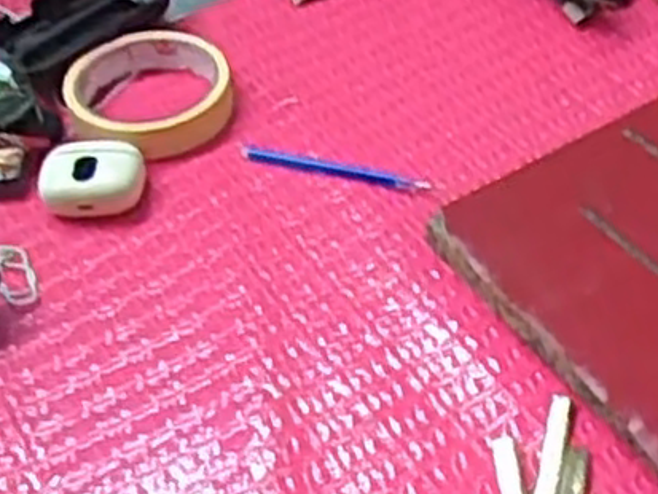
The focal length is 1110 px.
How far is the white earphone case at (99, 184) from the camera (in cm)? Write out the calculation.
Edges: (36, 181), (147, 181)
True size ≈ 5.7 cm
Size in pixels = 147 - 36 = 111 px
Distance = focal length · true size / size in pixels = 1110 · 5.7 / 111 = 57.0 cm
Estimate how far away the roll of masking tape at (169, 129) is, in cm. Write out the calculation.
Edges: (61, 94), (234, 94)
True size ≈ 9.6 cm
Size in pixels = 234 - 61 = 173 px
Distance = focal length · true size / size in pixels = 1110 · 9.6 / 173 = 61.6 cm
